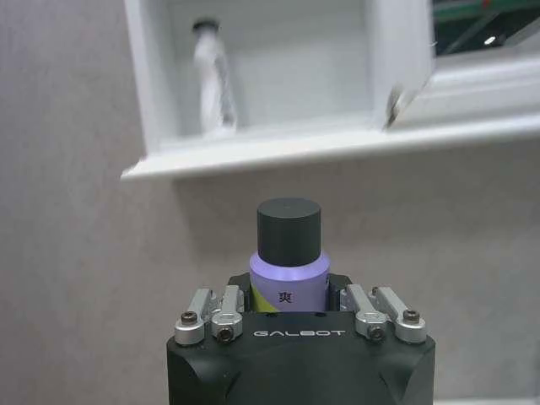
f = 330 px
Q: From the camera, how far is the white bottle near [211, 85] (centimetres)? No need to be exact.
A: It's roughly 38 cm from the lens.
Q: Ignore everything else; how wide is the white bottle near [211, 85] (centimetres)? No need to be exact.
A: Best guess: 3 cm.
